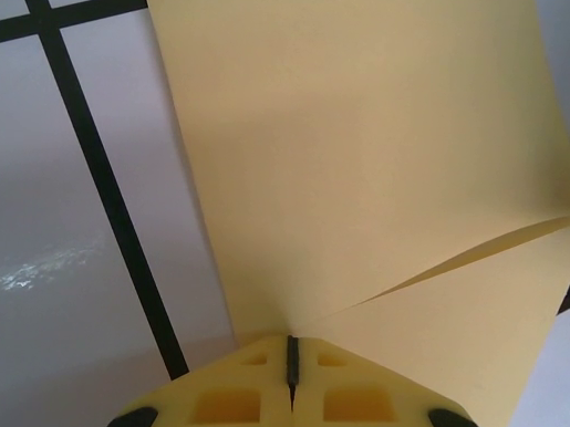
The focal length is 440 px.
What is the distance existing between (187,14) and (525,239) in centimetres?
9.8

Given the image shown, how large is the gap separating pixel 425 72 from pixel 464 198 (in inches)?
1.26

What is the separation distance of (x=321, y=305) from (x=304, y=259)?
1.1 centimetres

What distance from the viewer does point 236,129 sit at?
3.62 inches

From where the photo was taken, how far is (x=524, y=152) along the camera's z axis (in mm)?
111

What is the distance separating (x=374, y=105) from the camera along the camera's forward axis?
0.10 metres

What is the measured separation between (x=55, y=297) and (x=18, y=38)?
0.05 m

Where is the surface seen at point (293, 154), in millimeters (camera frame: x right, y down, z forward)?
(2, -13, 95)

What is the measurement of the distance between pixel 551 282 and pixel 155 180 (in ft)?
0.34

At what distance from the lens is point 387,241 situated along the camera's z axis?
10.2 cm

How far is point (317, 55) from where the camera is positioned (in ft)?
0.32

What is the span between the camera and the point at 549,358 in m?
0.12

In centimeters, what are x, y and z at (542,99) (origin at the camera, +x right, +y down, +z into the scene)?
(6.7, -3.0, 11.2)

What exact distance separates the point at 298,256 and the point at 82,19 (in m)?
0.07

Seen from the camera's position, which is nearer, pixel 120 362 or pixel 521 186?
pixel 120 362

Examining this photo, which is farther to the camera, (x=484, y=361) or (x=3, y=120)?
(x=484, y=361)

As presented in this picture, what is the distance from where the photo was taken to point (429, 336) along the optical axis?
106mm

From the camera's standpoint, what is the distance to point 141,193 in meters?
0.09

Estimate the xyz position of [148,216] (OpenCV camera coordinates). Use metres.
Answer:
(-0.027, 0.001, 0.088)

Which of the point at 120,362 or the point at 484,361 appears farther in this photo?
the point at 484,361

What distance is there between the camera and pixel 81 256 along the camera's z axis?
8.5cm
